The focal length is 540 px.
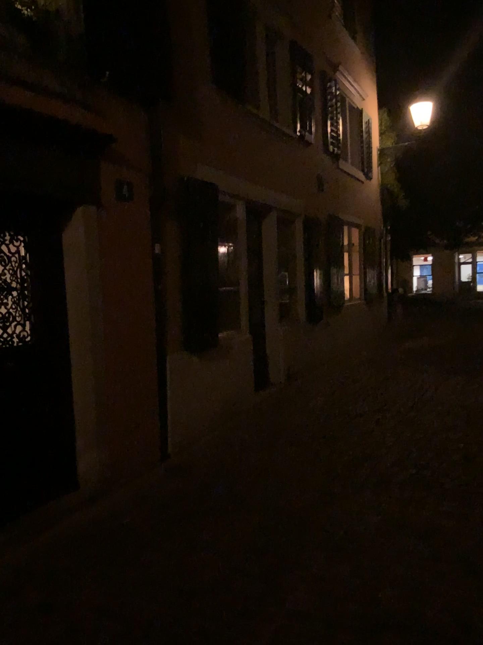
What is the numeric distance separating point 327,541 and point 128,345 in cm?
200

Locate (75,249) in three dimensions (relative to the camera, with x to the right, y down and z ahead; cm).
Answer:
(-112, -45, 366)

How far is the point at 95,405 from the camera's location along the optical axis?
375 centimetres

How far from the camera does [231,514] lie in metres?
3.43

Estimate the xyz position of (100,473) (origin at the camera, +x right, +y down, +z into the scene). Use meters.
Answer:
(-0.99, 1.12, 3.80)

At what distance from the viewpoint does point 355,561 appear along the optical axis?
9.19ft

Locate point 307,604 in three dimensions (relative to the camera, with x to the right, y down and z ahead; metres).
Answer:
(0.31, 1.34, 2.49)

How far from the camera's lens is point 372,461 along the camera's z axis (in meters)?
4.18

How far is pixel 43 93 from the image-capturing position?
10.8 ft

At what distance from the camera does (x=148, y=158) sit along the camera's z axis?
14.1 feet

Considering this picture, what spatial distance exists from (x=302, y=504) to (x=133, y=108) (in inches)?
124

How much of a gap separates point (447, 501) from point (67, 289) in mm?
2848

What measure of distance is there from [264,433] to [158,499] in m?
1.49

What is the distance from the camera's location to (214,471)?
4117 mm

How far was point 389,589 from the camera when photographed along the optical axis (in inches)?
100

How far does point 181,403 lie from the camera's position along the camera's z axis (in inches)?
185

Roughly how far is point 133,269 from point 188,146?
1405mm
